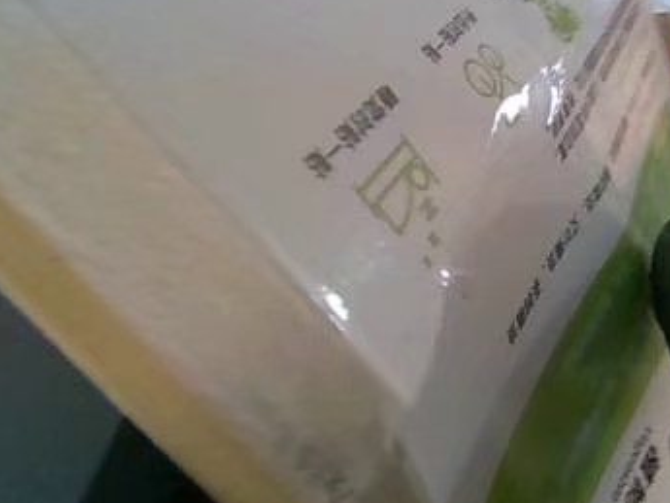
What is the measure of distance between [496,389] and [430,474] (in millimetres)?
13

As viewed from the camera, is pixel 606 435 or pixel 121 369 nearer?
pixel 121 369

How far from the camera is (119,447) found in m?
0.067

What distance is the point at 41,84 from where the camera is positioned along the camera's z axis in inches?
2.75

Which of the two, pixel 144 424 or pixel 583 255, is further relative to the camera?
pixel 583 255

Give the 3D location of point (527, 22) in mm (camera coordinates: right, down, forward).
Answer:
(25, -30, 99)

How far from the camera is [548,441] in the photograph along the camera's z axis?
3.24 inches

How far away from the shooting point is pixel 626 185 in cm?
10.5

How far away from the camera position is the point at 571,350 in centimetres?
8.8

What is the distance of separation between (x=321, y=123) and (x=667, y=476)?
7.0cm

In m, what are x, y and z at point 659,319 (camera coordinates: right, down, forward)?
(0.037, 0.008, 0.086)

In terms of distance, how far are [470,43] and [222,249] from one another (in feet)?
0.137

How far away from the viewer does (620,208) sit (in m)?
0.101

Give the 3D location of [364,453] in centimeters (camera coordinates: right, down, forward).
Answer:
(0.3, 1.6, 6.5)

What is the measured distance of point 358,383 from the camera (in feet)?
0.211

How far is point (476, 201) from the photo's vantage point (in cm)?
8.1

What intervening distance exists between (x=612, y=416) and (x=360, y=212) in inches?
1.81

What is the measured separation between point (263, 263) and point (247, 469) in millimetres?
15

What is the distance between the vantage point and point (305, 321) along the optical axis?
63 mm

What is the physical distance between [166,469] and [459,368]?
0.027m

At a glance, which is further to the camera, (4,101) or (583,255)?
(583,255)
